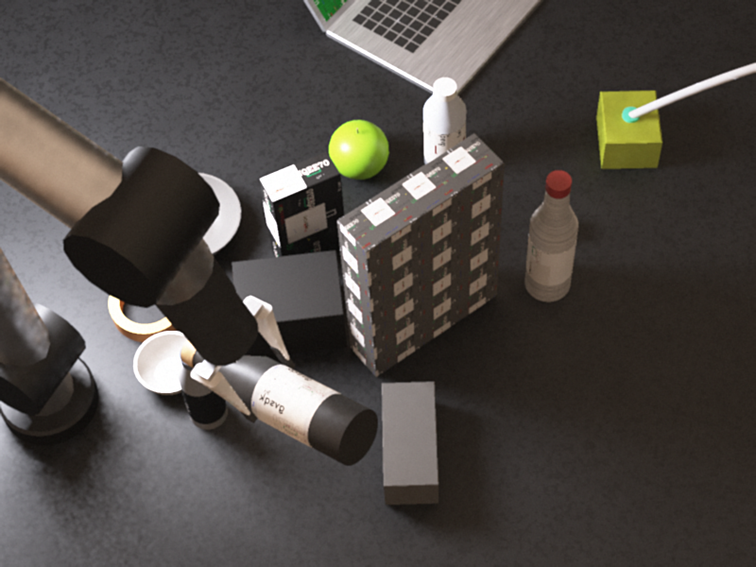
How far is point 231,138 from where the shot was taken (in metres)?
2.139

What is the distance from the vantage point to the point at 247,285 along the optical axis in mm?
1908

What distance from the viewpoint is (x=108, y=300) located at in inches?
78.89

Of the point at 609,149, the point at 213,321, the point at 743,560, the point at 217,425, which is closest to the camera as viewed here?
the point at 213,321

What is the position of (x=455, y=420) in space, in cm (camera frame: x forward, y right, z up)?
(189.2, 9.7, -17.3)

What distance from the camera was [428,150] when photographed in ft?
6.755

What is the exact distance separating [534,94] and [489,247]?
0.381 metres

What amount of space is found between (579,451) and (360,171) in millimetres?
488

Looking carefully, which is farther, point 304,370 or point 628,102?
point 628,102

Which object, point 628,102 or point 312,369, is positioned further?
point 628,102

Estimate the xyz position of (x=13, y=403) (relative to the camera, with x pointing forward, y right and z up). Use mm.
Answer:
(1823, -441, -145)

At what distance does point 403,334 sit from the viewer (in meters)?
1.888

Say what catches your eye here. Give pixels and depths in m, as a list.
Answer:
- box (296, 300): 1.894 m

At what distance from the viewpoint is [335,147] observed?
2.048m

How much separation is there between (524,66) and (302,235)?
1.502 ft

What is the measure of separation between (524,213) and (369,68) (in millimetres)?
337

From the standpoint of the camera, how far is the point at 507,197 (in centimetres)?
206.9

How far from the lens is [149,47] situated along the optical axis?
7.327ft
